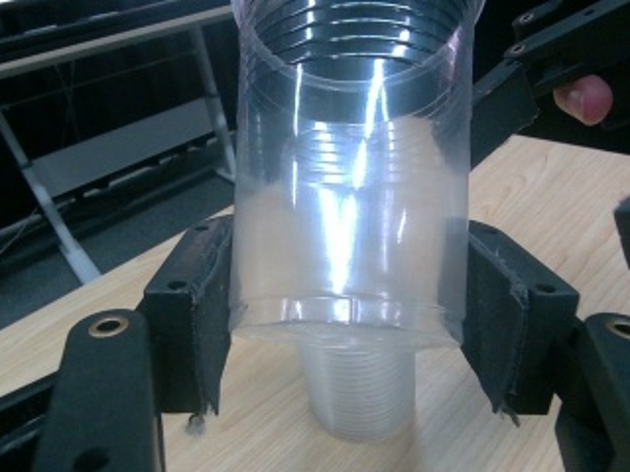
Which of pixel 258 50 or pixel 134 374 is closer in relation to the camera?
pixel 134 374

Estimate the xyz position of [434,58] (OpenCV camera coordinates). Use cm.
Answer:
(2.3, -3.4, 8.2)

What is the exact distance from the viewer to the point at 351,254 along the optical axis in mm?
77

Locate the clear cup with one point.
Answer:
[347,197]

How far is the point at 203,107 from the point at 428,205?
1843 millimetres

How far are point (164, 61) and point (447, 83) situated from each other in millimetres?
1878

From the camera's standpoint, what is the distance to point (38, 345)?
37.4 cm

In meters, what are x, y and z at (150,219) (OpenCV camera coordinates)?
(-0.688, -0.070, 1.765)

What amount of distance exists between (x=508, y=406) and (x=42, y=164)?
5.658 feet

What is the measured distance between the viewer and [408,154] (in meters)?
0.081

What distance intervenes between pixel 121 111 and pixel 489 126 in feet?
5.944

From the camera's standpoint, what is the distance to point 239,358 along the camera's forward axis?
333mm

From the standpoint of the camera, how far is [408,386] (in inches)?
10.06

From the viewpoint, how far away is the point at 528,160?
0.537 m

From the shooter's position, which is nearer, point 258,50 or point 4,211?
point 258,50

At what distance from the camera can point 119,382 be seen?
0.057 metres

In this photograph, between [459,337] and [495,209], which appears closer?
[459,337]

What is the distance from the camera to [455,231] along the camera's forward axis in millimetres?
84
